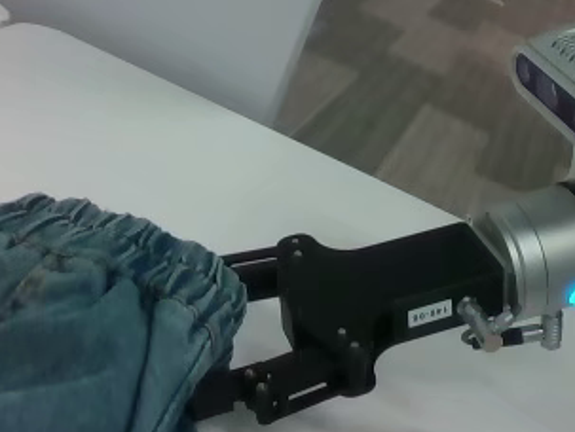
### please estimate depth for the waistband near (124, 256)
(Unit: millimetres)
505

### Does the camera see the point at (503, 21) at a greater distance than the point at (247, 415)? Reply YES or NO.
YES.

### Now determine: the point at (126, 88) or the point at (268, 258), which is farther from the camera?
point at (126, 88)

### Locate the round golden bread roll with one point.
Can't see any round golden bread roll.

